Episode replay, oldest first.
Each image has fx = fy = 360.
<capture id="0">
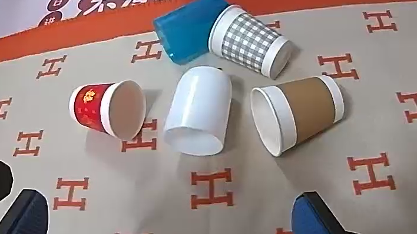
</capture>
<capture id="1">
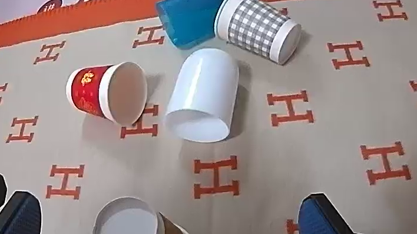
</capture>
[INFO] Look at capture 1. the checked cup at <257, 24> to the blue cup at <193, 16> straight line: 0.09 m.
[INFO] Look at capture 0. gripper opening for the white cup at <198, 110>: 0.07 m.
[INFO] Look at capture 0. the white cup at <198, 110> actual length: 0.10 m.
